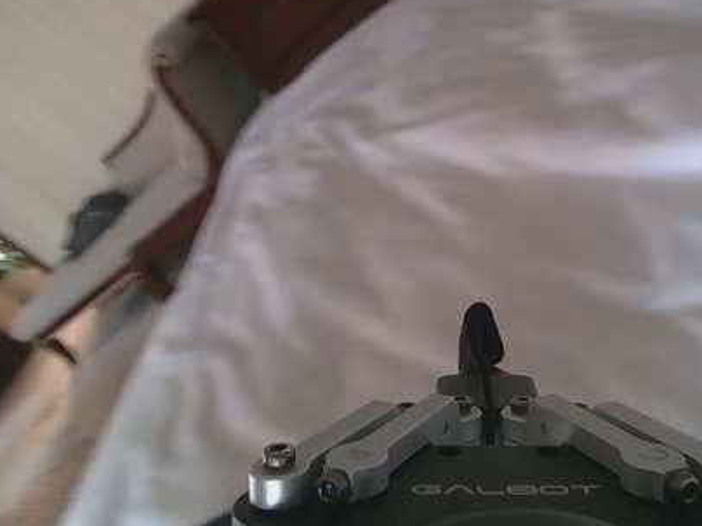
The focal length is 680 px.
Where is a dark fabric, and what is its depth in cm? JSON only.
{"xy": [99, 212], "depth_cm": 362.8}
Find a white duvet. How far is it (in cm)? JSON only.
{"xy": [690, 122], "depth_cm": 48.5}
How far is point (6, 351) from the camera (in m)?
4.53
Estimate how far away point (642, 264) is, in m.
0.46
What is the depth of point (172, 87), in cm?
281.2
